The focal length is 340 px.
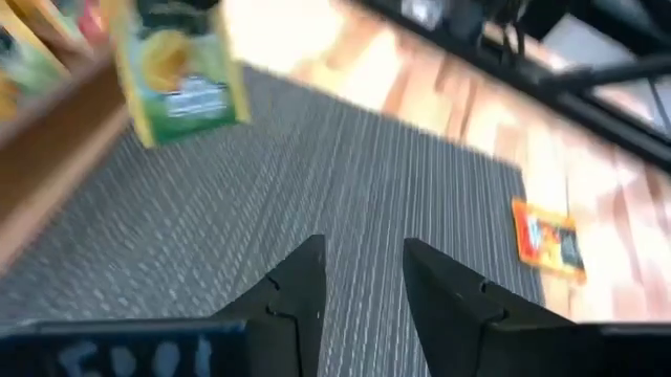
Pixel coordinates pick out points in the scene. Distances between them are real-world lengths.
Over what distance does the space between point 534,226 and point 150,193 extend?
330mm

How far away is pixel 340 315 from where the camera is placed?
223 millimetres

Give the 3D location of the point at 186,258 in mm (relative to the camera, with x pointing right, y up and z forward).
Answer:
(-96, -42, 213)

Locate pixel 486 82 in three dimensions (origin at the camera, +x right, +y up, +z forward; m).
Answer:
(0.197, 0.146, 0.447)

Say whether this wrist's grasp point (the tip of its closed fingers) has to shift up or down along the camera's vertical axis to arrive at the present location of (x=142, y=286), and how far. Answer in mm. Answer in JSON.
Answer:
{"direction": "down", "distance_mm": 36}

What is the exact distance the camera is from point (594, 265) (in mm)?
321

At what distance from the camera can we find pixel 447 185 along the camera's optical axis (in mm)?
318

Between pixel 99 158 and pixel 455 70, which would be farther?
pixel 455 70

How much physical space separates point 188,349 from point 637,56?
0.920 metres

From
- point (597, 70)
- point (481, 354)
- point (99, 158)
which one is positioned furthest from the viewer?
point (597, 70)

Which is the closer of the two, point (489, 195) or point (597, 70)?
point (489, 195)

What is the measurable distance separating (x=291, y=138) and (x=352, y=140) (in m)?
0.057

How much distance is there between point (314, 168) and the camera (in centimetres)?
28.2

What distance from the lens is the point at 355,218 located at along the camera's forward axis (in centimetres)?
26.8

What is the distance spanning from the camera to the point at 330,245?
24.8 centimetres

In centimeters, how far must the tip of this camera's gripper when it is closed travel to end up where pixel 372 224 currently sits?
16.1

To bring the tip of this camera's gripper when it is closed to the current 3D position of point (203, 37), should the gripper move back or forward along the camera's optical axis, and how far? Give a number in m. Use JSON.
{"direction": "forward", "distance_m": 0.046}

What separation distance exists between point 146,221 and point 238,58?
186 millimetres

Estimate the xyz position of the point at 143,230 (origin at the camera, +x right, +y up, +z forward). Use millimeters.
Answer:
(-124, -25, 214)

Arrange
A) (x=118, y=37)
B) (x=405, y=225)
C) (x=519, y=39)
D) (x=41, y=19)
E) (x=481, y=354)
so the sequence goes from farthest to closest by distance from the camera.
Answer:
(x=519, y=39) → (x=405, y=225) → (x=41, y=19) → (x=118, y=37) → (x=481, y=354)

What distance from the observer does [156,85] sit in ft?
0.493

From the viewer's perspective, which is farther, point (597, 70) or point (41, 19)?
point (597, 70)

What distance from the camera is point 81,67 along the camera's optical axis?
8.42 inches

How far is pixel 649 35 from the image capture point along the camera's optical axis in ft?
2.082

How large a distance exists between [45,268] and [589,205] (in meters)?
0.478

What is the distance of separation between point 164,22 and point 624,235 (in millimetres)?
457

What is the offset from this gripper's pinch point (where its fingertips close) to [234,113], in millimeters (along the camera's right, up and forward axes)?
(-61, 57, 55)
